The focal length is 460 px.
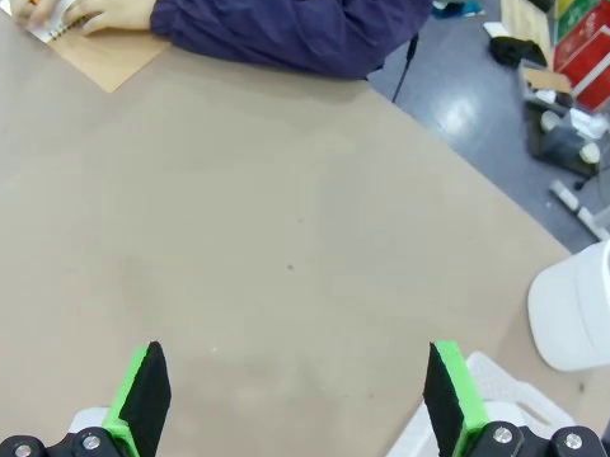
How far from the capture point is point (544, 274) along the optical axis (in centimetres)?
49.3

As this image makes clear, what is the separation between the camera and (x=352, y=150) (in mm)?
533

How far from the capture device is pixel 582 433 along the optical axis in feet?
0.27

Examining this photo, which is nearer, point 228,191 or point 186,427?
point 186,427

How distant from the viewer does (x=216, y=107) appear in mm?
522

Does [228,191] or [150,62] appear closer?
[228,191]

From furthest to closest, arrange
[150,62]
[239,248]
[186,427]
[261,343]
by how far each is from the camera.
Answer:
1. [150,62]
2. [239,248]
3. [261,343]
4. [186,427]

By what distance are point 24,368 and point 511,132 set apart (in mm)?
1850

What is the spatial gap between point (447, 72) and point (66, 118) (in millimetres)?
1662

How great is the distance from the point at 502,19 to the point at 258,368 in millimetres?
2234

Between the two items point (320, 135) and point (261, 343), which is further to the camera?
point (320, 135)

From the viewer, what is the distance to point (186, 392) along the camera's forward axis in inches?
16.13

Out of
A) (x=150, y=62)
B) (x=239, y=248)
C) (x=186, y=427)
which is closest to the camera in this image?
(x=186, y=427)

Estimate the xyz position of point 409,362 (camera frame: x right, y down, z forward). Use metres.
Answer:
(0.108, 0.138, 0.457)

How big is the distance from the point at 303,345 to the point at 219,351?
0.08m

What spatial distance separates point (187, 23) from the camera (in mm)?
499

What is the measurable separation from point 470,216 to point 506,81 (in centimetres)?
162.2

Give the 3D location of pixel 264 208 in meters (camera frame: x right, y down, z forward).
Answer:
(-0.042, -0.021, 0.488)

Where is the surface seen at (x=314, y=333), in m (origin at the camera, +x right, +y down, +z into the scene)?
(0.009, 0.104, 0.452)

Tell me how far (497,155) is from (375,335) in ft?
4.79

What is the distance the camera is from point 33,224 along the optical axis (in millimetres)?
436

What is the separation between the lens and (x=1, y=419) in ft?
1.19

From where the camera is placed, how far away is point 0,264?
1.360 ft
